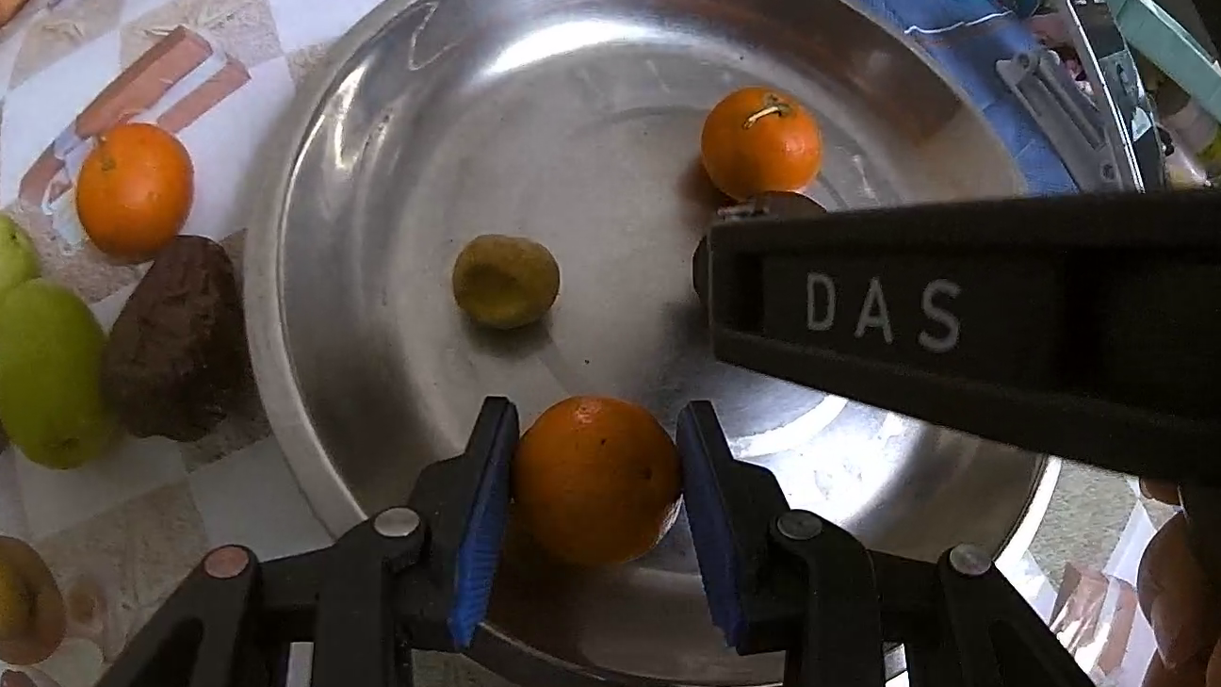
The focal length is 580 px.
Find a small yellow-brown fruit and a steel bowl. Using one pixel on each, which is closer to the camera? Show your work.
Small yellow-brown fruit: at (506, 278), depth ≈ 12.9 cm
Steel bowl: at (412, 51), depth ≈ 15.6 cm
Compare the depths: 12.9 < 15.6
Closer: small yellow-brown fruit
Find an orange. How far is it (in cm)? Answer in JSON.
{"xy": [595, 480], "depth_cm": 9.9}
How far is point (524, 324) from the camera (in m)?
0.136
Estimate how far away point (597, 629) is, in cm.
9.9
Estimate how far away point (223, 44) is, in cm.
16.9
